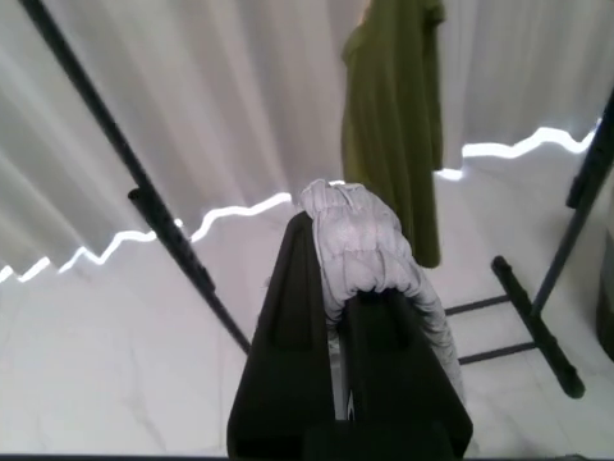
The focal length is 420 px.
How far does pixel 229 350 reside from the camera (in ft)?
4.045

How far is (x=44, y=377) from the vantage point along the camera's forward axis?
1.266m

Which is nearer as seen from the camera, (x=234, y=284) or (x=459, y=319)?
(x=459, y=319)

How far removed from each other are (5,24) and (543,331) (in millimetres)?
1555

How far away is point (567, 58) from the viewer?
1.324 m

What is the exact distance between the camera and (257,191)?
1547mm

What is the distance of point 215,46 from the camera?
44.57 inches

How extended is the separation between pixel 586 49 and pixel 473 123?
0.369 m

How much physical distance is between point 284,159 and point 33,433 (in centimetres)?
114.4

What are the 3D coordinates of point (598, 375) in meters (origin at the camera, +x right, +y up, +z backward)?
(0.695, -0.348, -1.012)

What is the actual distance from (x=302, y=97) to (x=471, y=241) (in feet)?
2.275

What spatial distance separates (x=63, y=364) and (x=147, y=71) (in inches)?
37.62

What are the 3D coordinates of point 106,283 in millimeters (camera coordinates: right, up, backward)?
(-733, -195, -1476)

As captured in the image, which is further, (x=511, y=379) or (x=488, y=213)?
(x=488, y=213)

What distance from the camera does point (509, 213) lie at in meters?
1.378

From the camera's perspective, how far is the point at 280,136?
1374 millimetres

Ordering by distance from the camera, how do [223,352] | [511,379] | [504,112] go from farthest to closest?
[504,112]
[223,352]
[511,379]

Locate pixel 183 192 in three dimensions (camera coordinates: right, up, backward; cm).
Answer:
(-44.6, 13.5, -147.8)

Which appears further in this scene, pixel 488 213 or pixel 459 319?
pixel 488 213

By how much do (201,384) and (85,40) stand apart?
39.07 inches

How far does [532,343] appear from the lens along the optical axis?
1.079m

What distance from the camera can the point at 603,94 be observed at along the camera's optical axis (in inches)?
55.59

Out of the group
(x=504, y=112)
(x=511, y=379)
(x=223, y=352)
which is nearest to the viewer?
(x=511, y=379)
